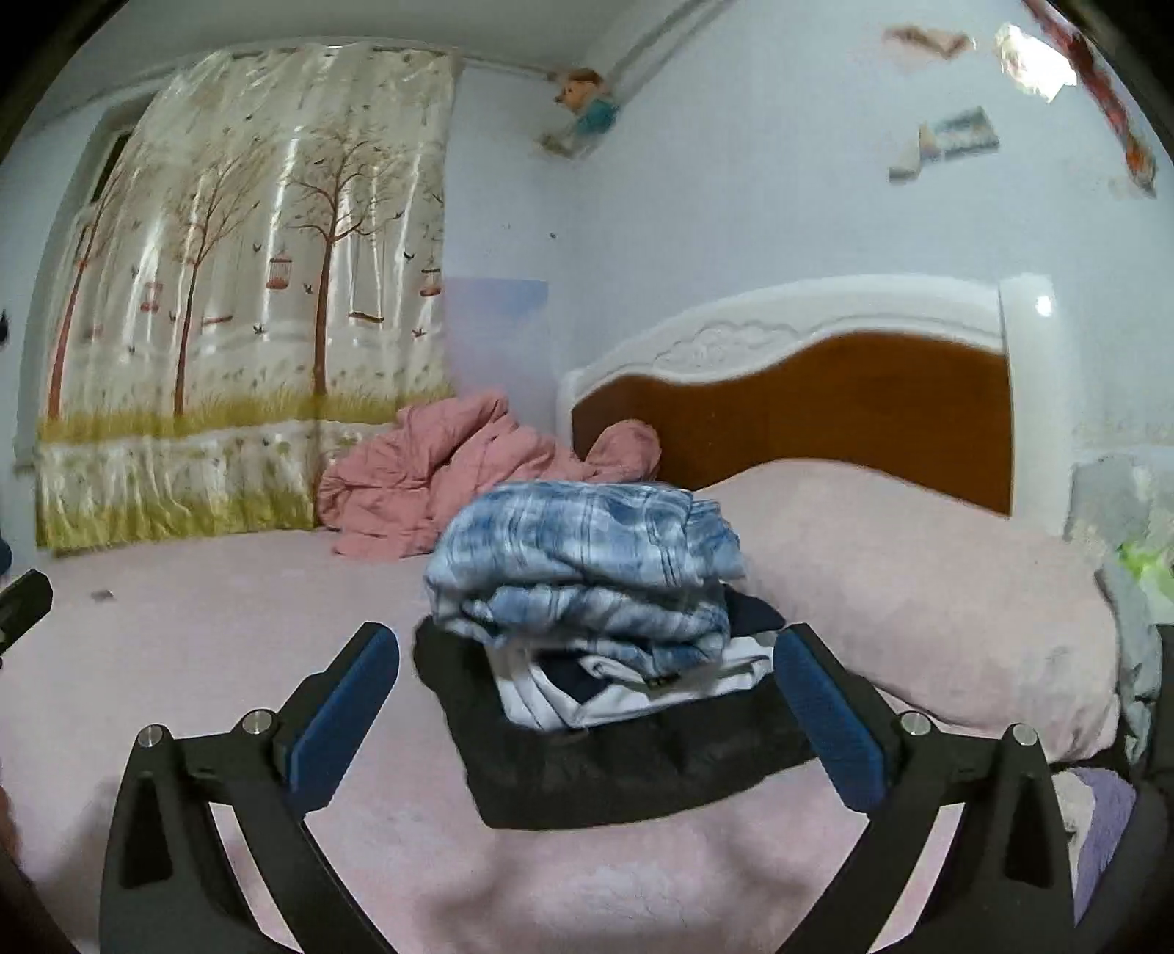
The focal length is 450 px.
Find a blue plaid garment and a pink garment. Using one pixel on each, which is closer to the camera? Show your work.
Blue plaid garment: pixel (617, 571), depth ≈ 28.1 cm
Pink garment: pixel (393, 494), depth ≈ 104.1 cm
Depths: 28.1 < 104.1
Closer: blue plaid garment
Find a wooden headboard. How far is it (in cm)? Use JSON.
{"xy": [931, 382], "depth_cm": 55.8}
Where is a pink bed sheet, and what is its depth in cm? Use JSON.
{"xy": [210, 630], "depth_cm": 47.3}
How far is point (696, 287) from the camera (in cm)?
106.7
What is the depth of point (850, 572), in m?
0.363
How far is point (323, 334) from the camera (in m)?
1.153
